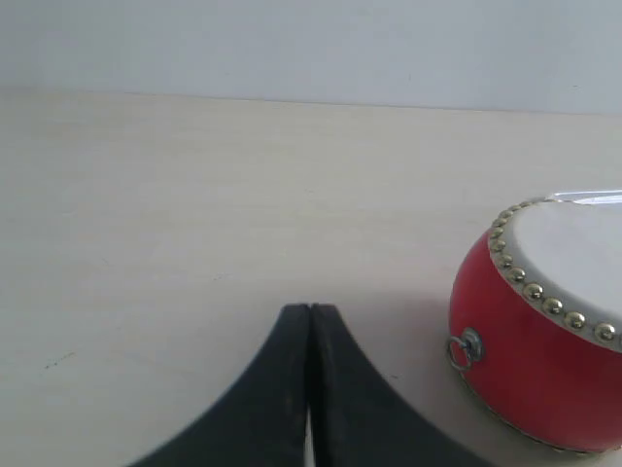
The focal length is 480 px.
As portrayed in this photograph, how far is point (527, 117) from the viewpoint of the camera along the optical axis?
0.70 m

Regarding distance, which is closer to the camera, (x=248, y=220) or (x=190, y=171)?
(x=248, y=220)

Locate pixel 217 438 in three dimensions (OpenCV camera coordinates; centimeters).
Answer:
(-1.2, 3.0, 6.4)

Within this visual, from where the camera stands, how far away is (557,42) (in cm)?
65.8

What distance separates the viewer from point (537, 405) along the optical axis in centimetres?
25.4

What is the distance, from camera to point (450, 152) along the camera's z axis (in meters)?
0.58

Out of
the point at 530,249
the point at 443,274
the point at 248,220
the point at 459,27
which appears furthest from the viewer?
the point at 459,27

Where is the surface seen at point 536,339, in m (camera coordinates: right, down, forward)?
(0.113, 0.063, 0.239)

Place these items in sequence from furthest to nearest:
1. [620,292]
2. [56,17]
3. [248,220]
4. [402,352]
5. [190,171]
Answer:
[56,17], [190,171], [248,220], [402,352], [620,292]

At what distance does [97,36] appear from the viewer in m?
0.59

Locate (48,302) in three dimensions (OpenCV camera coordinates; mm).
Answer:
(-182, 63, 337)

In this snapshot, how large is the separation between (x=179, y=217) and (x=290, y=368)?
14.25 inches

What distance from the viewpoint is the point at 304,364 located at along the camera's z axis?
8.9 centimetres

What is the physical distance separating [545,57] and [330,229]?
450 millimetres

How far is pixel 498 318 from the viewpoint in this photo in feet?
0.83

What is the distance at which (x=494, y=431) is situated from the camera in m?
0.29

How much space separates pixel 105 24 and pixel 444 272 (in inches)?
19.19

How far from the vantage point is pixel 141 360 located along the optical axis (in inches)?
12.02

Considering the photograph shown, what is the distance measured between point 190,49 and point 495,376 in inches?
20.49

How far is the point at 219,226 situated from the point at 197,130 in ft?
0.62

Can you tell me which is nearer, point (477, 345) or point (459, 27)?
point (477, 345)

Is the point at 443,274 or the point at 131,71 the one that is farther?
the point at 131,71

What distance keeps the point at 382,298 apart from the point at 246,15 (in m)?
0.40
